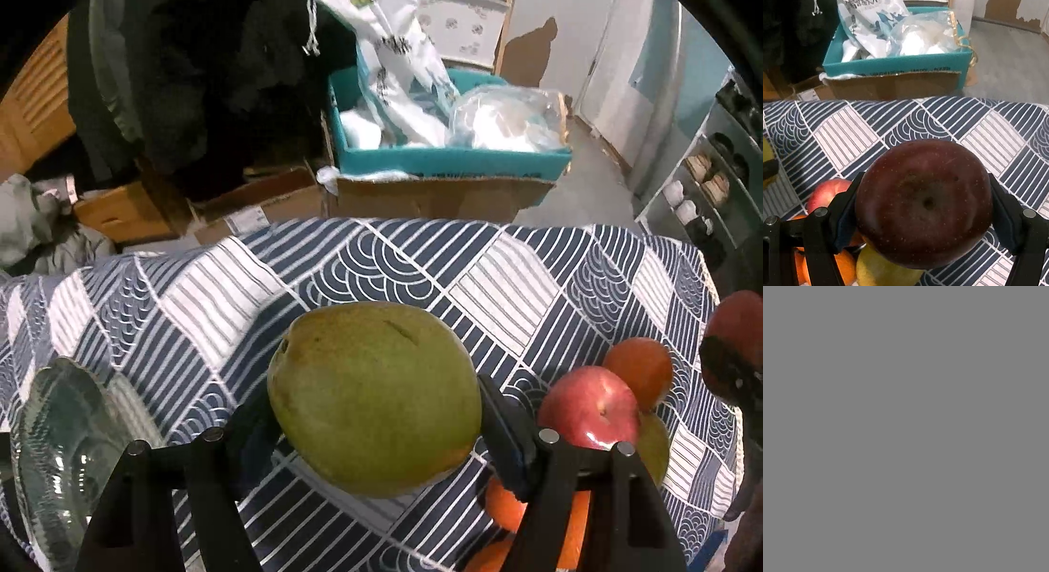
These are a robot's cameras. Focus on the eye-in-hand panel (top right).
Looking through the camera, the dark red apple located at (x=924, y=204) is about 77mm away.
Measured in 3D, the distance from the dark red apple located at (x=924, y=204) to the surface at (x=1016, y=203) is 46mm.
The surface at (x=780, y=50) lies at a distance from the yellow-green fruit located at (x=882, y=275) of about 637mm.
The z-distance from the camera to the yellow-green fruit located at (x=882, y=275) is 138mm.
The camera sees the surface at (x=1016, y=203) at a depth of 76mm.
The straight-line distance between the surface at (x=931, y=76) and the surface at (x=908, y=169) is 384mm.
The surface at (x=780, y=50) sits 440mm from the camera.
